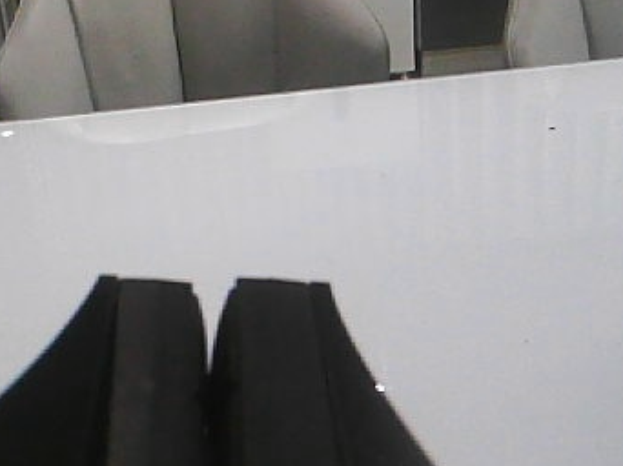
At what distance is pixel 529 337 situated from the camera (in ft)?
1.575

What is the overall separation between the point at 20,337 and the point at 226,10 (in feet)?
2.364

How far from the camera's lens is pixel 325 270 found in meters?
0.557

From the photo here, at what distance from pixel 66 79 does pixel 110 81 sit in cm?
7.3

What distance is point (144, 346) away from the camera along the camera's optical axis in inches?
4.05

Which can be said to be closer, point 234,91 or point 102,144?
point 102,144

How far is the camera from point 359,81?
1.092m

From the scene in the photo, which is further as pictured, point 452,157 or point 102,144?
point 102,144

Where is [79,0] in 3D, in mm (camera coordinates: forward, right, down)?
(1085, -292, -292)

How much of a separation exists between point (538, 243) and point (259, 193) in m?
0.205

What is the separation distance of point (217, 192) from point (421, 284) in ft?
0.684

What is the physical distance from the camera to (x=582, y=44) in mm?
1068

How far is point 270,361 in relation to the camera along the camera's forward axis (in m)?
0.098

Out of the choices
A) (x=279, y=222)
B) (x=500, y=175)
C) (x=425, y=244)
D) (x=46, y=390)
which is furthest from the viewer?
(x=500, y=175)

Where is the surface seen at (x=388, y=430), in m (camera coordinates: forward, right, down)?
(0.090, 0.007, 0.019)

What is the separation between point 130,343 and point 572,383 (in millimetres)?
373

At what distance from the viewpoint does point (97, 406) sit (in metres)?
0.089

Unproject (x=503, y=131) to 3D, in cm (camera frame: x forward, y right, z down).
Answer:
(75.3, 15.7, -8.4)

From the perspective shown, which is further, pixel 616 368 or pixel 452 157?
pixel 452 157

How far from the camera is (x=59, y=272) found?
577mm

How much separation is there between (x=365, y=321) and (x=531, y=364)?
0.294 feet

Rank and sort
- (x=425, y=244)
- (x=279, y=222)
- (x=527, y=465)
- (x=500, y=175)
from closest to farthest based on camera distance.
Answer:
1. (x=527, y=465)
2. (x=425, y=244)
3. (x=279, y=222)
4. (x=500, y=175)

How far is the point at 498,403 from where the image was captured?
434 millimetres
